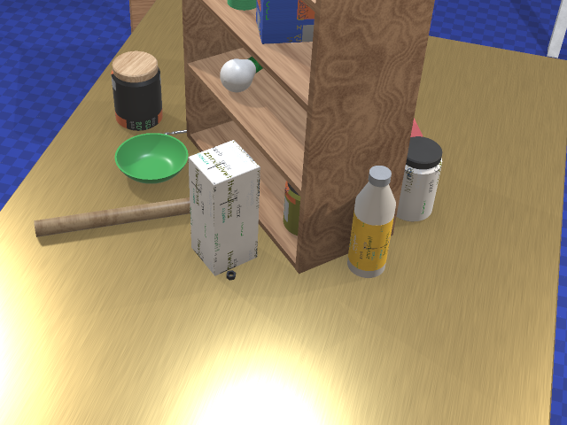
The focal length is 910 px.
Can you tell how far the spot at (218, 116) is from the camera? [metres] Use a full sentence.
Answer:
The z-distance from the camera to the spot at (218, 116) is 1.55 metres.
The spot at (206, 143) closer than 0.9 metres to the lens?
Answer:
no
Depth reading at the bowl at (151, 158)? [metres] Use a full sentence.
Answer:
The range from the camera to the bowl at (151, 158) is 1.50 metres.
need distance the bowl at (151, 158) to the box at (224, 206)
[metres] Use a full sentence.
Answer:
The distance of the bowl at (151, 158) from the box at (224, 206) is about 0.31 metres.
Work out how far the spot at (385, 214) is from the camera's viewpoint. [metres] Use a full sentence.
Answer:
Relative to the camera, the spot at (385, 214) sits at a depth of 1.25 metres.
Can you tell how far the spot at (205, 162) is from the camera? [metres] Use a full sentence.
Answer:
Seen from the camera, the spot at (205, 162) lies at a depth of 1.23 metres.
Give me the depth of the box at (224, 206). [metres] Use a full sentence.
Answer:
The estimated depth of the box at (224, 206) from the camera is 1.24 metres.
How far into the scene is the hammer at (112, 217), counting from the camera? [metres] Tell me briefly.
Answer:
The camera depth at the hammer at (112, 217) is 1.37 metres.
